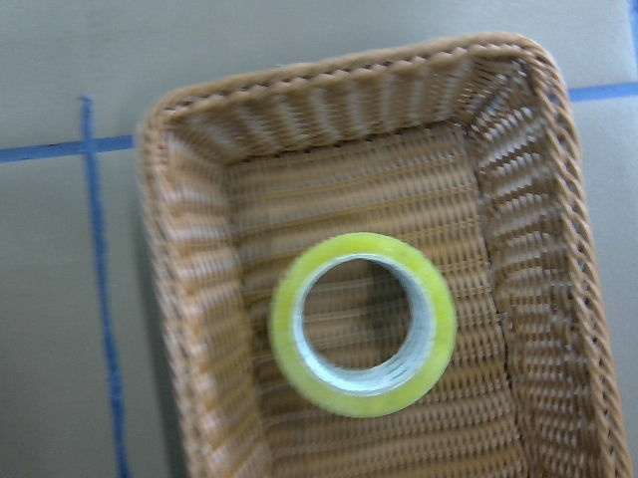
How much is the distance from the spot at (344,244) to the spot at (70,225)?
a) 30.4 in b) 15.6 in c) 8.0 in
c
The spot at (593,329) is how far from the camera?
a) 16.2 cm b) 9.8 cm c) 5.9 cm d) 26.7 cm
d
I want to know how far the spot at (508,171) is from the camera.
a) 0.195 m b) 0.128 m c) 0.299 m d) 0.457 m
c
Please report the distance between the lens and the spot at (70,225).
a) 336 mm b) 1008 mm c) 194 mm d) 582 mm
a
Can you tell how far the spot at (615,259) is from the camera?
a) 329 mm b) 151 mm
a
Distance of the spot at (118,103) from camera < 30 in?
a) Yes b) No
a
